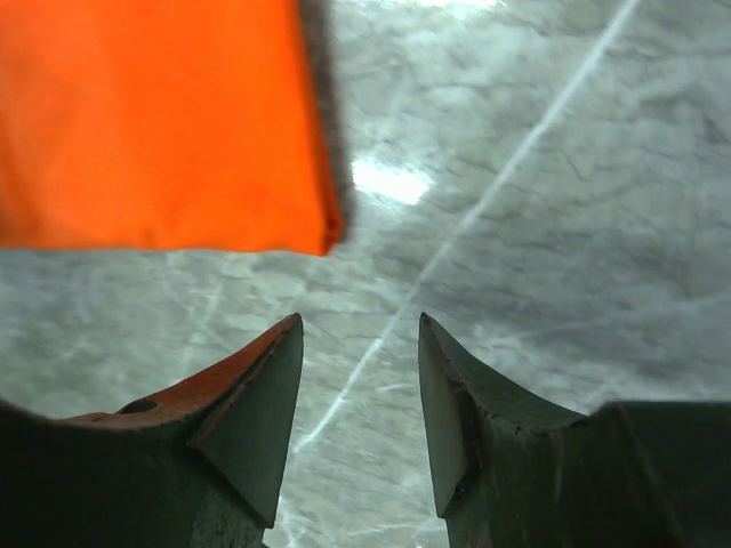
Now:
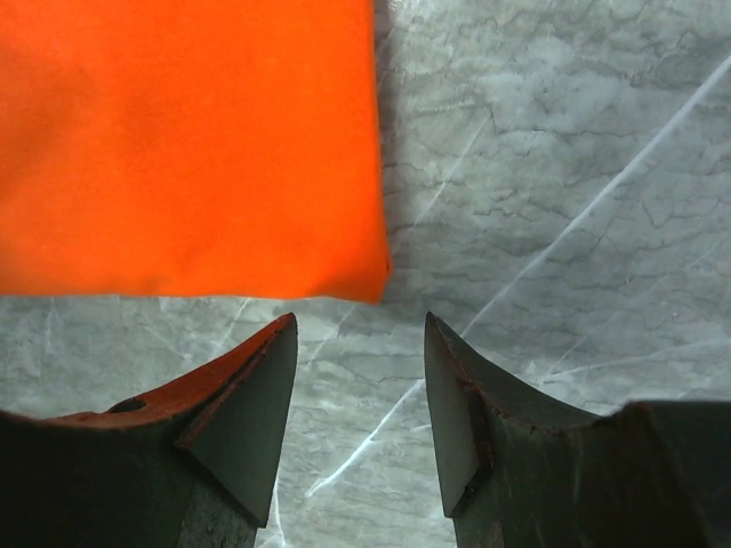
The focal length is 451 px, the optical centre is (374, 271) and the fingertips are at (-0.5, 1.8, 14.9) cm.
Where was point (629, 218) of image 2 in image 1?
[555, 171]
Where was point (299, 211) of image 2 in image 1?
[255, 170]
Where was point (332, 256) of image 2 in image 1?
[290, 213]
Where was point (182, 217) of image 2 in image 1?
[166, 176]
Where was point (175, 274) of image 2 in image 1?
[164, 227]
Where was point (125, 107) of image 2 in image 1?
[120, 83]
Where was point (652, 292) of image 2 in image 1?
[589, 251]
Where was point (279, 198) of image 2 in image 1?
[238, 158]
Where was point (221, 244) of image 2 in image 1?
[196, 201]
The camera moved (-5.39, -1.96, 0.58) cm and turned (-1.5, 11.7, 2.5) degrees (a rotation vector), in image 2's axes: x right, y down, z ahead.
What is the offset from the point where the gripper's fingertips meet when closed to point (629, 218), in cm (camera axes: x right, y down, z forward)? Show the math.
Match in image 1: (555, 171)
Lens distortion: small
Without the rotation = (555, 171) rotated by (1.5, -11.7, -2.5) degrees = (451, 159)
Parallax in x = 451 - 629 = -178 px
Pixels from centre = 451 - 374 = 77 px
Depth = (focal length × move right - pixels from centre × move ahead) / parallax = (451 × (-5.39) - 77 × 0.58) / (-178) = (-2430.89 - 44.66) / (-178) = -2475.55 / (-178) = 13.9 cm
Right of the camera ≈ 8.0 cm
Down from the camera ≈ -1.7 cm
Offset = (right, down, depth) - fingertips = (8.0, -1.7, 13.9) - (-0.5, 1.8, 14.9) = (8.5, -3.5, -1.0) cm
Is that point where the fingertips would close? no
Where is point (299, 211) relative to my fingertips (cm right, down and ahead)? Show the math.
Match in image 1: (255, 170)
Lens distortion: small
Without the rotation = (255, 170) rotated by (1.5, -11.7, -2.5) degrees = (143, 157)
Parallax in x = 143 - 299 = -156 px
Pixels from centre = 143 - 374 = -231 px
Depth = (focal length × move right - pixels from centre × move ahead) / parallax = (451 × (-5.39) - (-231) × 0.58) / (-156) = (-2430.89 - (-133.98)) / (-156) = -2296.91 / (-156) = 14.7 cm
Right of the camera = (x - centre x) × depth / focal length = (299 - 374) × 14.7 / 451 = -2.4 cm
Down from the camera = (y - centre y) × depth / focal length = (211 - 271) × 14.7 / 451 = -2.0 cm
Offset = (right, down, depth) - fingertips = (-2.4, -2.0, 14.7) - (-0.5, 1.8, 14.9) = (-1.9, -3.8, -0.2) cm
Is that point where the fingertips would close? no
